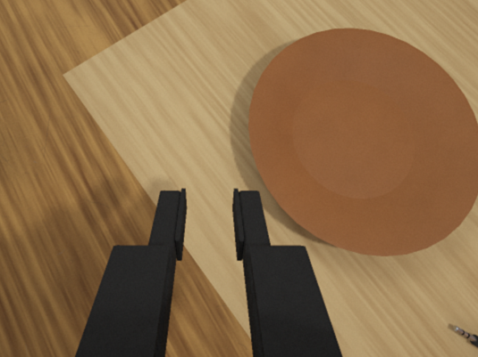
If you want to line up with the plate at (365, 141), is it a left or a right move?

Right

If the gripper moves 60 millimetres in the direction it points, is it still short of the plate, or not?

Yes

